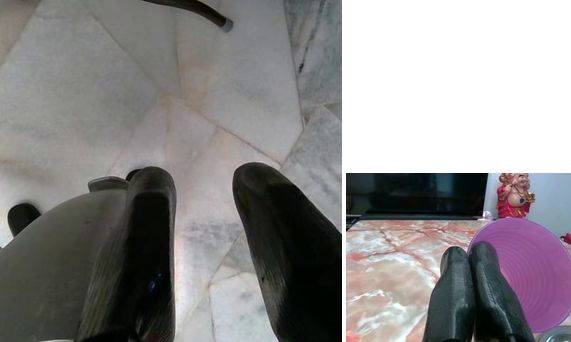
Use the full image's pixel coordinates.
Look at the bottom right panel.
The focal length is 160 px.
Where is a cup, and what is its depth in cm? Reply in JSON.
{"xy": [530, 269], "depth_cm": 13.8}
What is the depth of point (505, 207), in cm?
130.4
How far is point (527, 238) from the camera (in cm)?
13.1
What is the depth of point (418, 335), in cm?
24.6
